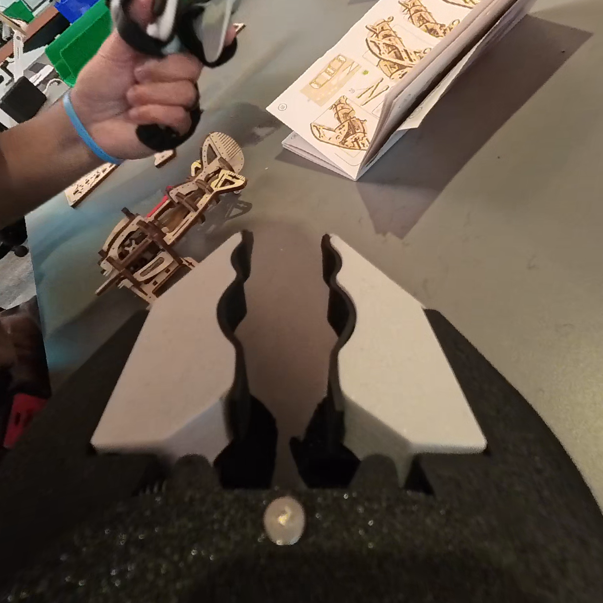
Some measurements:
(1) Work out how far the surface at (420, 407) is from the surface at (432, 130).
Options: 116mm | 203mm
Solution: 203mm
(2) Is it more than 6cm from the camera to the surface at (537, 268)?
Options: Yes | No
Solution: Yes
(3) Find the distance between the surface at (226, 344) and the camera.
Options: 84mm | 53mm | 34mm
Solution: 84mm
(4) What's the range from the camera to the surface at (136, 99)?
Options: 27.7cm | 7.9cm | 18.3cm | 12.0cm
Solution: 27.7cm
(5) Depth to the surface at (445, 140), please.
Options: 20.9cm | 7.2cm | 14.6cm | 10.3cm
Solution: 20.9cm
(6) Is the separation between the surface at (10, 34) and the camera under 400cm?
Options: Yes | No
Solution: Yes
